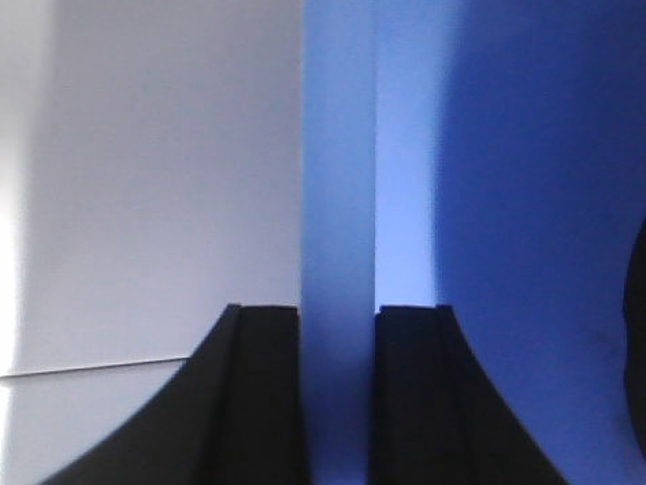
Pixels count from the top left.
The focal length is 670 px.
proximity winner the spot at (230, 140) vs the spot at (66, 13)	The spot at (66, 13)
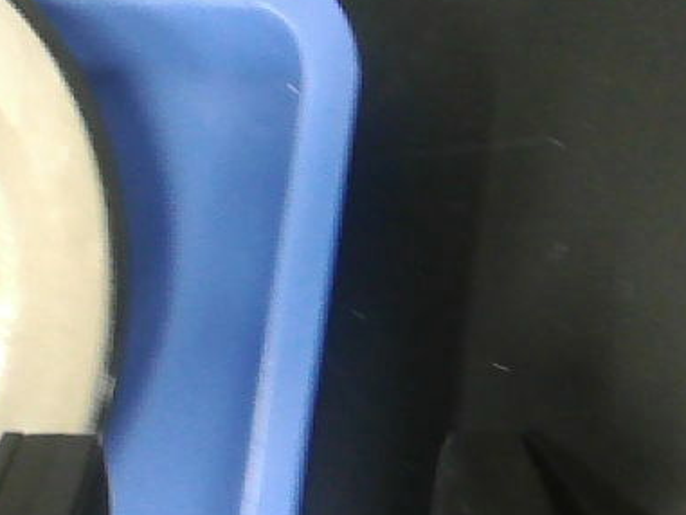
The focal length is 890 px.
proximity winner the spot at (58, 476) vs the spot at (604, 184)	The spot at (58, 476)
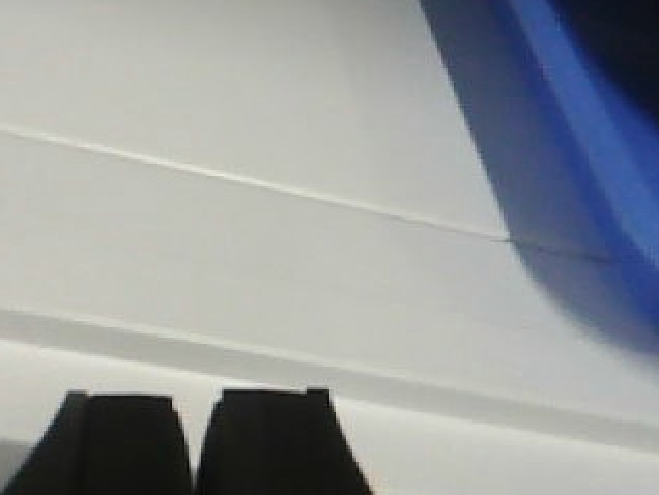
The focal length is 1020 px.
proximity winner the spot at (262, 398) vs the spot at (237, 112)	The spot at (262, 398)
